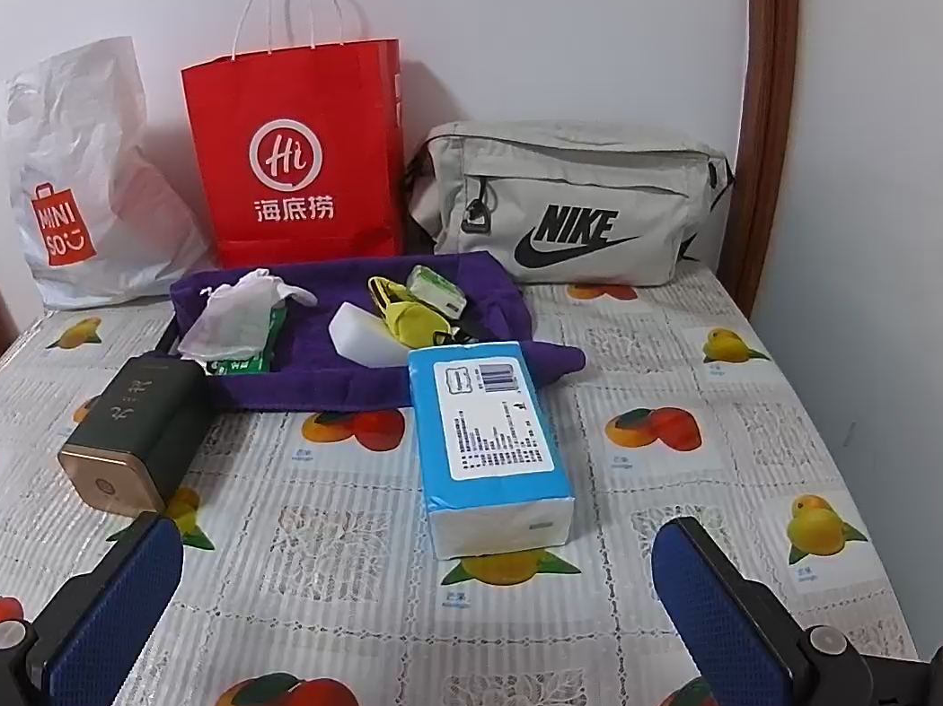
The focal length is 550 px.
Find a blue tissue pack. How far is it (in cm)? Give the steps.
Location: (494, 479)
Endpoints: (421, 455), (552, 439)
Span in pixels = sqrt((552 - 421)^2 + (455 - 439)^2) = 132 px
True span ≈ 8.5 cm
Distance = focal length * true span / span in pixels = 550 * 8.5 / 132 = 35.4 cm
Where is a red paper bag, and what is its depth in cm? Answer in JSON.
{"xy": [295, 131], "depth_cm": 55.5}
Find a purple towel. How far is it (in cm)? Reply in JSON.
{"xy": [309, 374], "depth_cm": 44.3}
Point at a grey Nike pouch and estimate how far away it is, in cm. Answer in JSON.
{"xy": [564, 200], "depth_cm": 57.0}
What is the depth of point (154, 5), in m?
0.561
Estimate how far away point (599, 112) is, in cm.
64.6
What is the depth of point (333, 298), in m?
0.604
